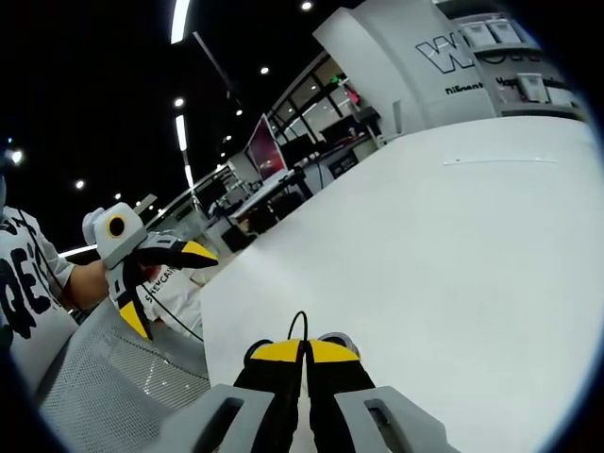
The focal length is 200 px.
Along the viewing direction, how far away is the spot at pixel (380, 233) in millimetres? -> Measured from the camera, the spot at pixel (380, 233) is 275 mm away.
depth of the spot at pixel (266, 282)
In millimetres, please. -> The camera sees the spot at pixel (266, 282) at a depth of 338 mm.
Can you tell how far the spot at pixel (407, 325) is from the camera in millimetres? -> Seen from the camera, the spot at pixel (407, 325) lies at a depth of 140 mm.
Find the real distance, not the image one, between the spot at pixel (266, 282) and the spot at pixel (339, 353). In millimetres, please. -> Between the spot at pixel (266, 282) and the spot at pixel (339, 353), the distance is 269 mm.
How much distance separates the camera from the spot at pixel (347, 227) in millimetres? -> The distance between the camera and the spot at pixel (347, 227) comes out to 349 mm.
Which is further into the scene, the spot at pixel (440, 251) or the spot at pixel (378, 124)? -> Seen from the camera, of the spot at pixel (440, 251) and the spot at pixel (378, 124) the further one is the spot at pixel (378, 124).
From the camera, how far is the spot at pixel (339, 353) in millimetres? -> The spot at pixel (339, 353) sits 83 mm from the camera.
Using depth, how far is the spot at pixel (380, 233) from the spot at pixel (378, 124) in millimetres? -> From the spot at pixel (380, 233) to the spot at pixel (378, 124) it is 2352 mm.
